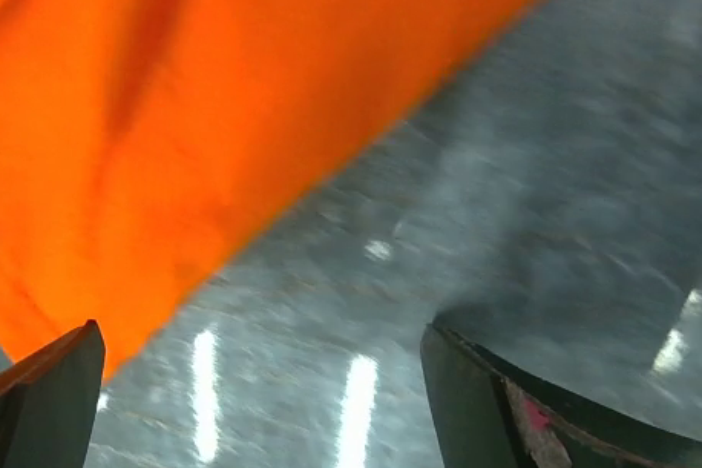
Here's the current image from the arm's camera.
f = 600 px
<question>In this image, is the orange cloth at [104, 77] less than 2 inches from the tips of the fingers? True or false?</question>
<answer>false</answer>
